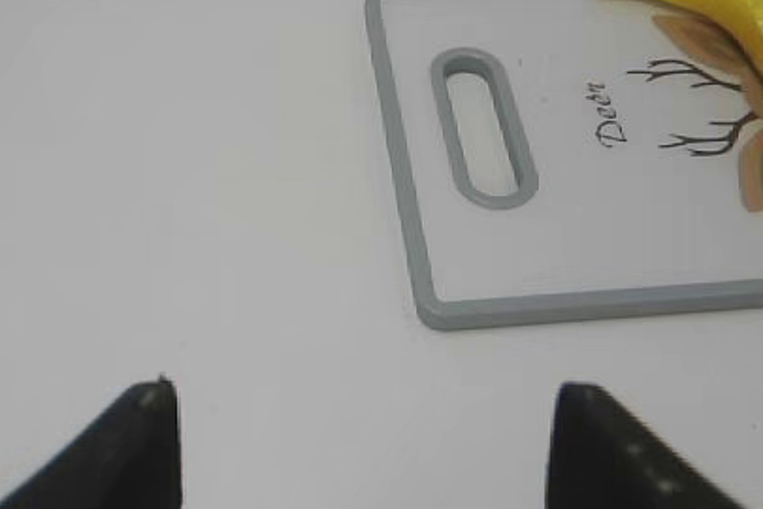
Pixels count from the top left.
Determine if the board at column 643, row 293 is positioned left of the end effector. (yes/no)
No
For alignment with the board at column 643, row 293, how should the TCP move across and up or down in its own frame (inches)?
4.9 in right; 4.0 in down
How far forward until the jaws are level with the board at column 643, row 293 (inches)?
~10.4 in
